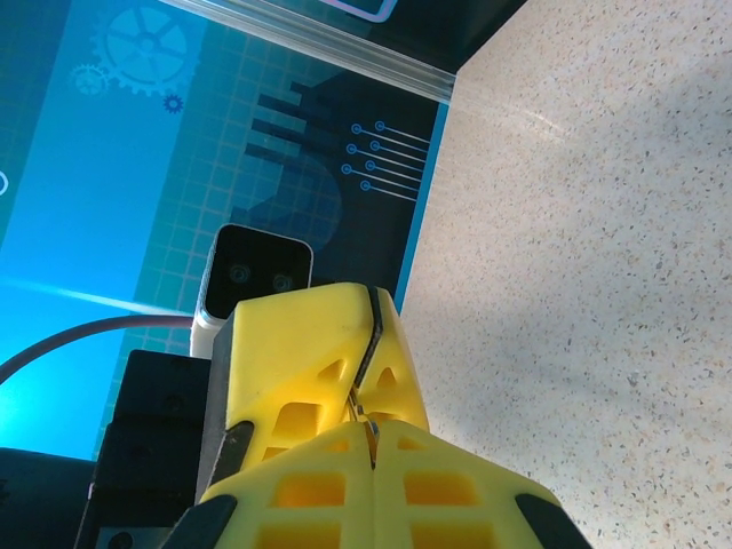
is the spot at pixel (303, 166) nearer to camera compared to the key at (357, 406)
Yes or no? no
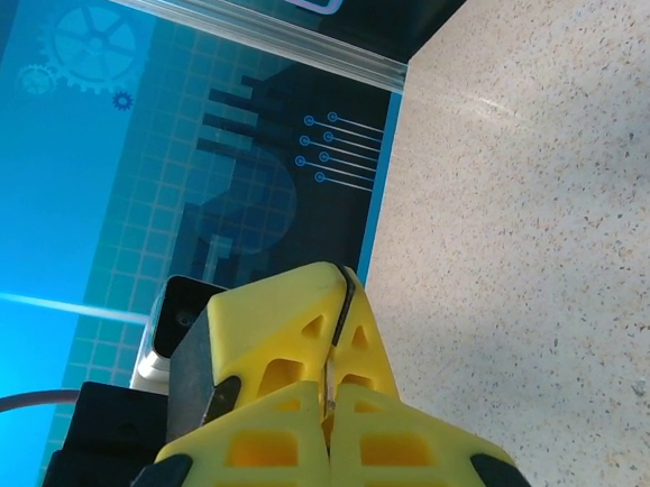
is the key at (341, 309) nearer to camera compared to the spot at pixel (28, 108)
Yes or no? yes
